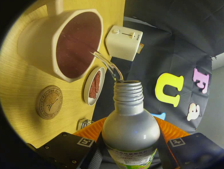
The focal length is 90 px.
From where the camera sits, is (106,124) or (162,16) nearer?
(106,124)

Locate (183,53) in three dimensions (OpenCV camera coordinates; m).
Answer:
(0.788, -0.402, 0.762)

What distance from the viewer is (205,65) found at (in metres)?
0.756

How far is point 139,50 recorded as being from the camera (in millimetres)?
493

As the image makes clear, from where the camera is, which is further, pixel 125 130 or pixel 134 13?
pixel 134 13

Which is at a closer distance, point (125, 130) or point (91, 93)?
point (125, 130)

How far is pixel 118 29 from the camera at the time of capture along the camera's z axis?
14.89 inches

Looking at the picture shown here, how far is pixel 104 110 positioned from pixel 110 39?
0.591m

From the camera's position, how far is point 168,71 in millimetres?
754

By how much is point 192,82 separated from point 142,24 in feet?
3.120

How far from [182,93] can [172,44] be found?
2.054 feet

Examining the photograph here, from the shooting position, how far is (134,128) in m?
0.076

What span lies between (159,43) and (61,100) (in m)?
0.973

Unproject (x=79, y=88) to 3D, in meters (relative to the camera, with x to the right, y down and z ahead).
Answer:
(-0.121, 0.016, 0.332)

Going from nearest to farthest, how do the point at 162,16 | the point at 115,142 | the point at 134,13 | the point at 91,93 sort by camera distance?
the point at 115,142 → the point at 91,93 → the point at 162,16 → the point at 134,13

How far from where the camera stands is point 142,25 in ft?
2.591

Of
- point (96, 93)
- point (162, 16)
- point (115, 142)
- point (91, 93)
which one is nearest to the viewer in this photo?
point (115, 142)

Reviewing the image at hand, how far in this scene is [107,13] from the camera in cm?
27.8

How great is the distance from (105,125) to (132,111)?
0.039 m

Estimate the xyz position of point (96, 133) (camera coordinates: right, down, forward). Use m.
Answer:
(-0.022, 0.065, 0.095)

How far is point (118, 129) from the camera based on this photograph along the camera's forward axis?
8.1 centimetres

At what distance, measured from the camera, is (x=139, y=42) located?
383 millimetres

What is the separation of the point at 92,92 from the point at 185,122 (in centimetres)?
105.3
